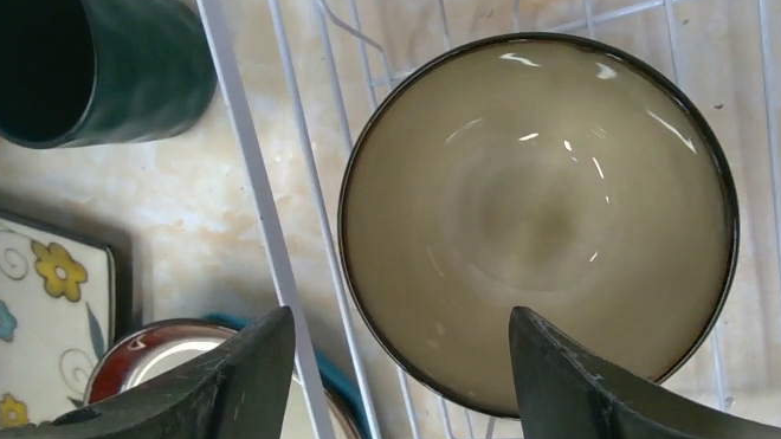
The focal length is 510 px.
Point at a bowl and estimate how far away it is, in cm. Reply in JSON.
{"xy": [539, 195], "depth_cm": 19.8}
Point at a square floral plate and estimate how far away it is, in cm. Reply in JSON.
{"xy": [12, 283], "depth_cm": 36.8}
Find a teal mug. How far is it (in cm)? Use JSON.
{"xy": [82, 62], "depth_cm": 29.3}
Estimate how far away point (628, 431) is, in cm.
7.0
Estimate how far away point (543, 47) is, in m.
0.154
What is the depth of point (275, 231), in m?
0.176
